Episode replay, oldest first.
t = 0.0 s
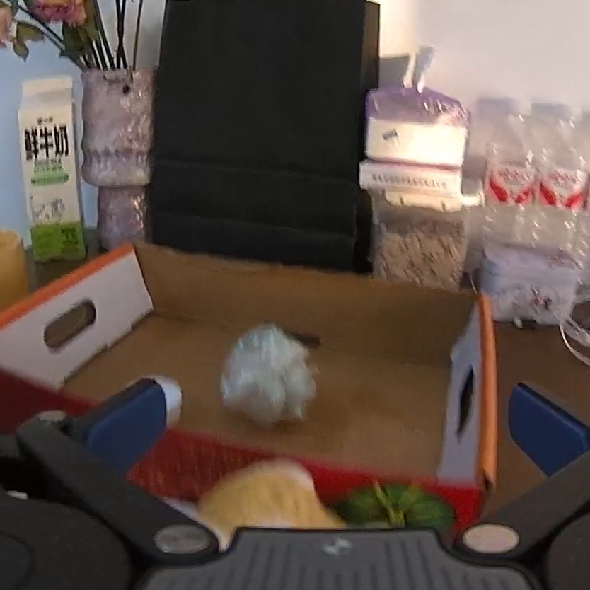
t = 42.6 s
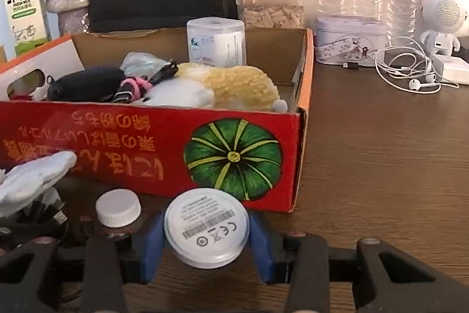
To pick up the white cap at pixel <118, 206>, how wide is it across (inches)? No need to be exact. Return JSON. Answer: {"answer_in": 1}
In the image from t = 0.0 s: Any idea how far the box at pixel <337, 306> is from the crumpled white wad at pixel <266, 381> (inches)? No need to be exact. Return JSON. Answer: {"answer_in": 5}
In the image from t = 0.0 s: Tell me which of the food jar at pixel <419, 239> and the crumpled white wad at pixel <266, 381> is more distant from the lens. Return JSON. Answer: {"answer": "food jar"}
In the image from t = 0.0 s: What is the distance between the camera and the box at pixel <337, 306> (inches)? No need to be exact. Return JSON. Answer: {"answer_in": 18}
